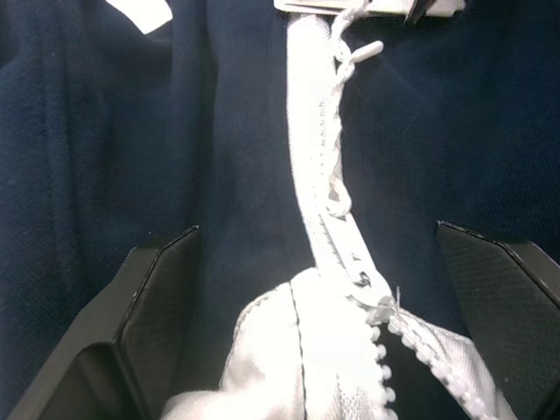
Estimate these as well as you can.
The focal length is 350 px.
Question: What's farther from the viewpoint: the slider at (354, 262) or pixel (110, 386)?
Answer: the slider at (354, 262)

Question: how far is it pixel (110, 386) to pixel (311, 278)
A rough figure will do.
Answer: 5 centimeters

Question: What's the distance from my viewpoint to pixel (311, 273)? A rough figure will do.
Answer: 9 centimeters

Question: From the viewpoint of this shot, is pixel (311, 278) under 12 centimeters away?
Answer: yes

